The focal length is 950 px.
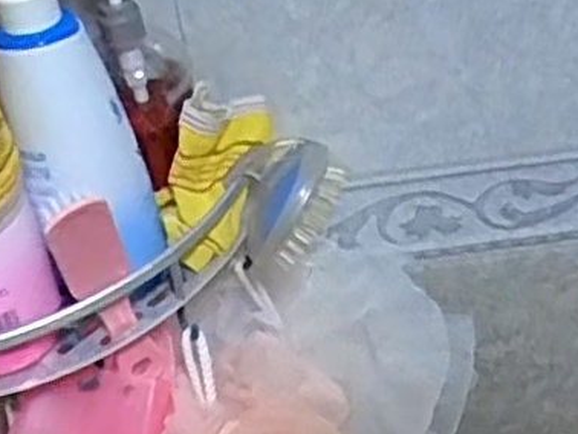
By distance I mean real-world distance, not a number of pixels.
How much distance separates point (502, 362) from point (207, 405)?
1.079 ft

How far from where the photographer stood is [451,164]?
65.4 cm

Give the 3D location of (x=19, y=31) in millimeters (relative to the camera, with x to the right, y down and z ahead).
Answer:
(-134, -93, 483)

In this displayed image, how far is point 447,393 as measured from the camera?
0.643 meters

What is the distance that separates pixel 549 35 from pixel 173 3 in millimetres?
231

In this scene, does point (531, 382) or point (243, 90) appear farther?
point (531, 382)

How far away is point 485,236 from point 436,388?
13.0cm

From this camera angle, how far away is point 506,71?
0.594 meters

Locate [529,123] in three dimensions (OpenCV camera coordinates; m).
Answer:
(0.160, -0.063, 0.624)

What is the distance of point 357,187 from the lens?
2.196ft

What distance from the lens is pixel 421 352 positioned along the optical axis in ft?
2.072

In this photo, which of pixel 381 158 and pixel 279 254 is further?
pixel 381 158

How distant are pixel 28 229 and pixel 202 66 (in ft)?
0.540

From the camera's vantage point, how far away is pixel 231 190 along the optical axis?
582 millimetres

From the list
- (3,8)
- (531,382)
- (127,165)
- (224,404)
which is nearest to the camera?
(3,8)

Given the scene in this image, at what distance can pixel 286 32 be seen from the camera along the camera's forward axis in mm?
588

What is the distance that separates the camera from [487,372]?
831mm

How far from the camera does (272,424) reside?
1.971ft

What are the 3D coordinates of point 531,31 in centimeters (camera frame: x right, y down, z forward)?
(14.8, -11.3, 56.9)

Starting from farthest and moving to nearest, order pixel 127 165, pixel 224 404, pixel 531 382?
pixel 531 382, pixel 224 404, pixel 127 165

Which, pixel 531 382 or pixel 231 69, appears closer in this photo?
pixel 231 69

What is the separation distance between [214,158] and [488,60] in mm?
181

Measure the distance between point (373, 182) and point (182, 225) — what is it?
157 millimetres
